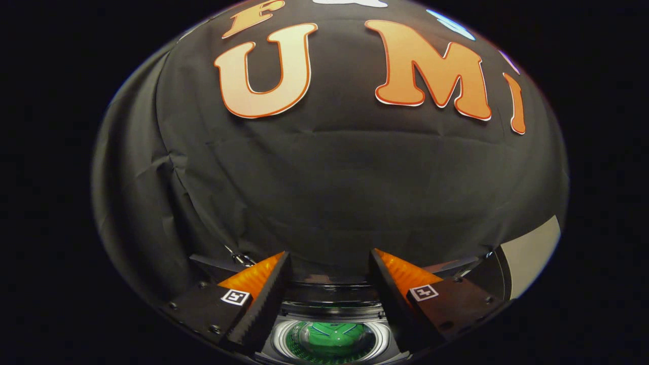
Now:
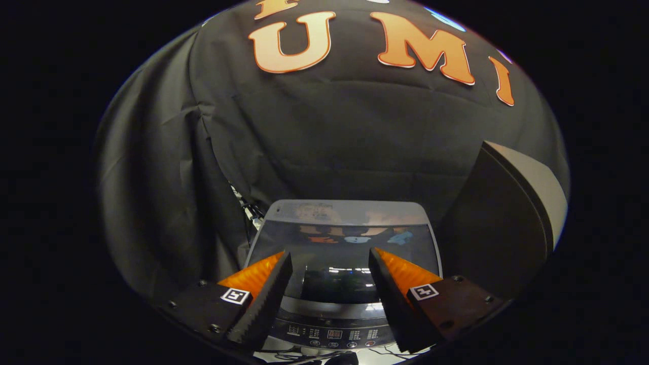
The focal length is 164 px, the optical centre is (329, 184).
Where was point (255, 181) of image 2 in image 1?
[242, 232]
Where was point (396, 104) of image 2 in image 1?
[396, 158]
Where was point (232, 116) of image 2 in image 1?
[208, 167]
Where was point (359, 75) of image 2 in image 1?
[350, 122]
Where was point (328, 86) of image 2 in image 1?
[311, 138]
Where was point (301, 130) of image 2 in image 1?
[284, 190]
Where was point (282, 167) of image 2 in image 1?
[268, 223]
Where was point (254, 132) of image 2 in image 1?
[233, 186]
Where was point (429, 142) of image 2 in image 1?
[431, 197]
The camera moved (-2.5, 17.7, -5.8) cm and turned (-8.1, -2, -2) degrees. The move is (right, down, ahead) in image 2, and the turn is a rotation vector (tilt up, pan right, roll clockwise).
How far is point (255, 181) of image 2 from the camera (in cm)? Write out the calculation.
In image 1: (242, 232)
Lens distortion: too large to triangulate
Estimated depth ≈ 77.0 cm
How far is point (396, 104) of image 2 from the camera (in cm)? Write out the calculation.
In image 1: (396, 158)
Lens distortion: too large to triangulate
Estimated depth ≈ 44.7 cm
